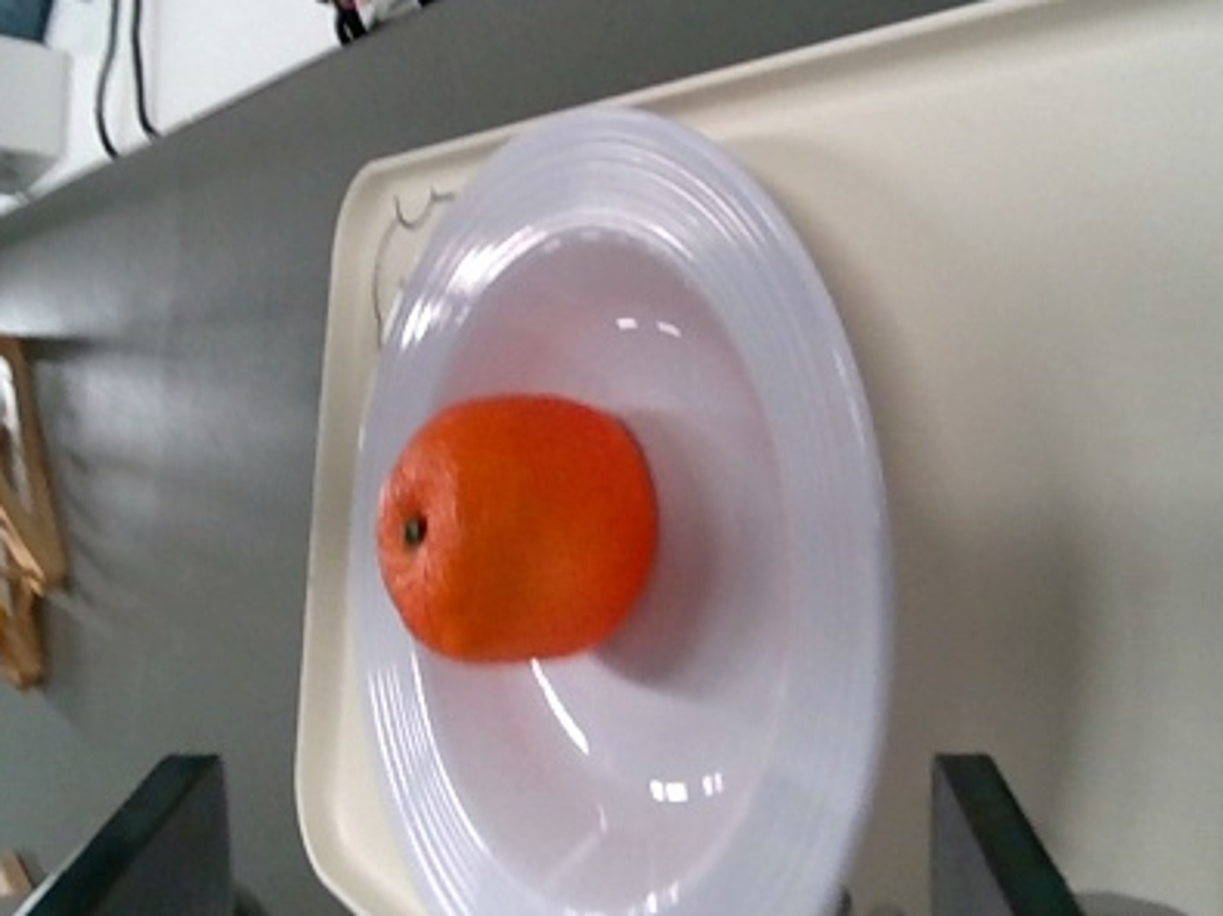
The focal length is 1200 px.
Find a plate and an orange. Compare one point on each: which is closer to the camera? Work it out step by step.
Plate: at (630, 818), depth ≈ 30.6 cm
Orange: at (518, 521), depth ≈ 25.4 cm
Comparison: 25.4 < 30.6
Closer: orange
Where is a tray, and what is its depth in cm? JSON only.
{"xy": [1097, 205], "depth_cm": 22.0}
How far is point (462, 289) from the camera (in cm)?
32.8
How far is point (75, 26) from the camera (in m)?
0.990
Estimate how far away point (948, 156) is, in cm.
24.7
